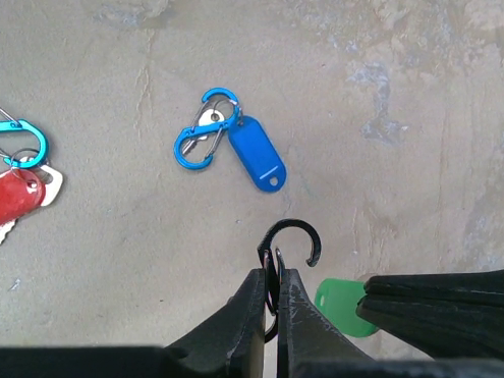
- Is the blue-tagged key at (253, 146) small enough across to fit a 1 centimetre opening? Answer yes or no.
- No.
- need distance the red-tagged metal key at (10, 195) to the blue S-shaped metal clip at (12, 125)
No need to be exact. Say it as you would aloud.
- Three centimetres.
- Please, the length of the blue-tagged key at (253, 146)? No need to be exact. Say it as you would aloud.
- Five centimetres.
